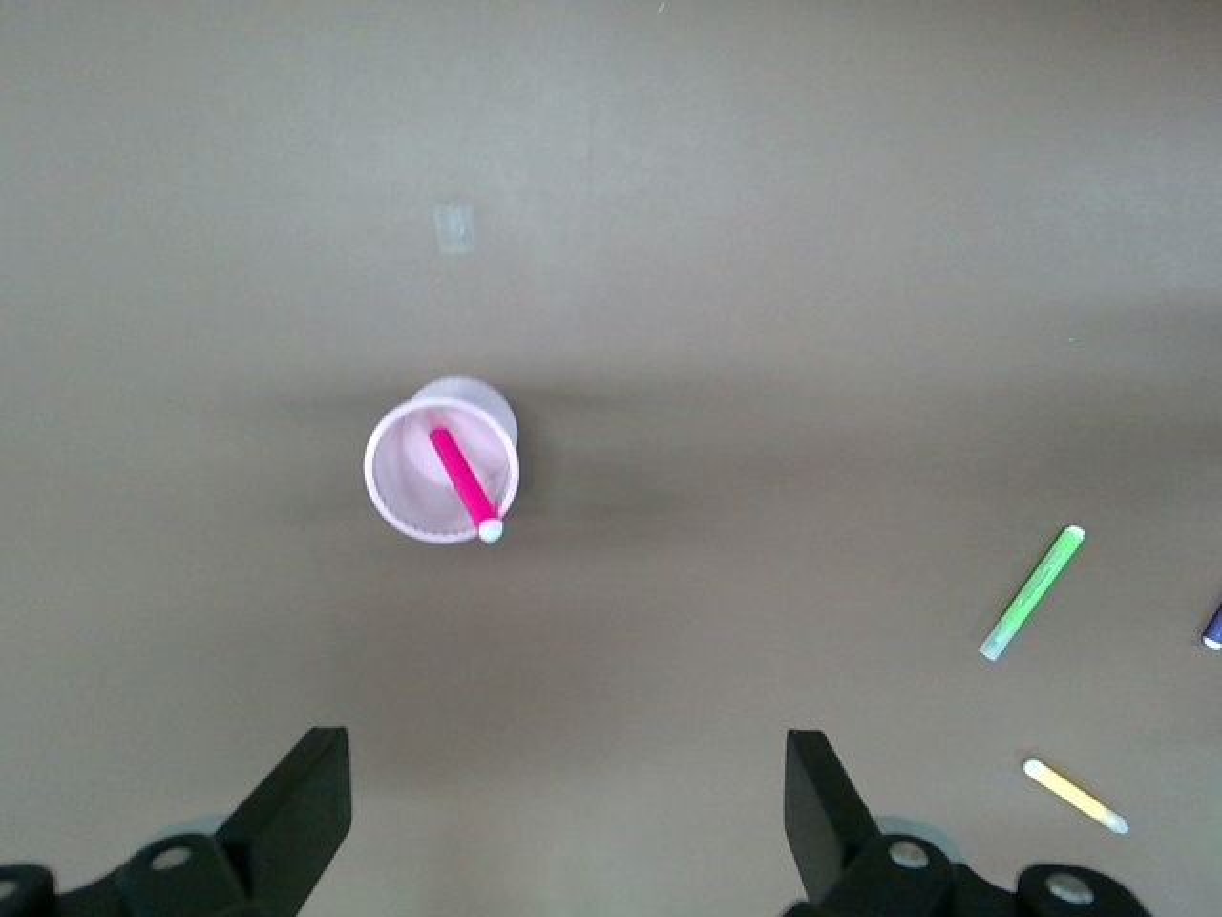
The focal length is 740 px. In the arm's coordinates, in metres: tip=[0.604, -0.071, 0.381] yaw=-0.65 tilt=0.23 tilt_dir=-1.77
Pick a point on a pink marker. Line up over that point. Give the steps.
Pink marker: pixel (482, 511)
Where the gripper would land: (546, 397)
Gap right in the image ≈ -0.042 m
Gap up in the image ≈ -0.046 m
Image right, in the arm's axes = (cos(yaw), sin(yaw)) = (cos(-0.65), sin(-0.65)) = (0.796, -0.605)
Image up, in the arm's axes = (-sin(yaw), cos(yaw)) = (0.605, 0.796)
Move = gap right × image right + gap up × image up = -0.042 × (0.796, -0.605) + (-0.046) × (0.605, 0.796) = (-0.061, -0.011) m
New position = tip + move = (0.604, -0.071) + (-0.061, -0.011) = (0.543, -0.082) m
Distance to move = √((-0.061)² + (-0.011)²) = 0.062 m
Lined up already (within 0.02 m)? 0.062 ≥ 0.02, so no
